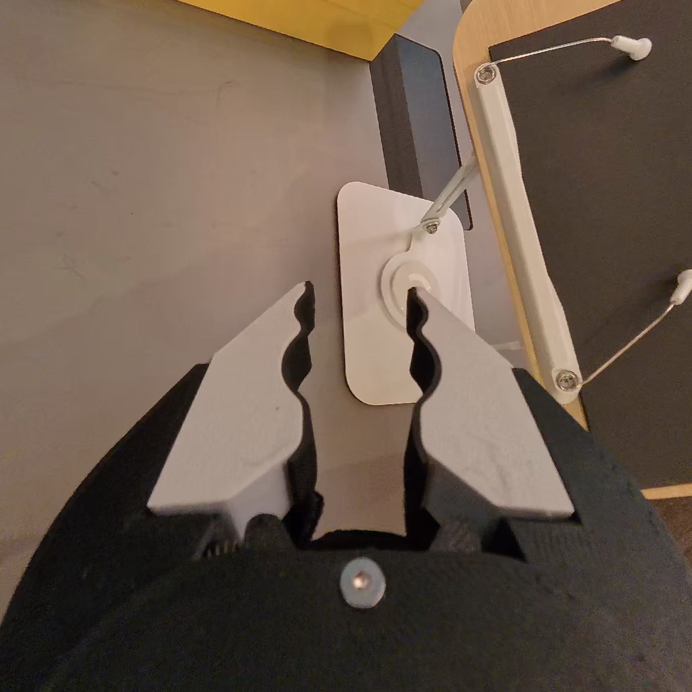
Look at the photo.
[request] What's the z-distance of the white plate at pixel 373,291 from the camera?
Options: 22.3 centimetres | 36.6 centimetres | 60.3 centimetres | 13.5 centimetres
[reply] 36.6 centimetres
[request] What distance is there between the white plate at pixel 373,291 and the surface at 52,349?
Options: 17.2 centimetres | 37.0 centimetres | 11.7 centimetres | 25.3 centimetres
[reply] 25.3 centimetres
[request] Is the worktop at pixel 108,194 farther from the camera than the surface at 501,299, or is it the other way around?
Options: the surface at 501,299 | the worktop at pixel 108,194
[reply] the surface at 501,299
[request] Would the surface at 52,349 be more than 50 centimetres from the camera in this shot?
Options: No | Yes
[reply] No
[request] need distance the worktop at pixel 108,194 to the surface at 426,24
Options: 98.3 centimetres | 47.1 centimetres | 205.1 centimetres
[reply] 47.1 centimetres
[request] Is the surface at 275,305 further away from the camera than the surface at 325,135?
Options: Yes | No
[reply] No
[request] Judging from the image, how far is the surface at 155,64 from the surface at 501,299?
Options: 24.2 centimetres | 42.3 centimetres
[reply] 42.3 centimetres
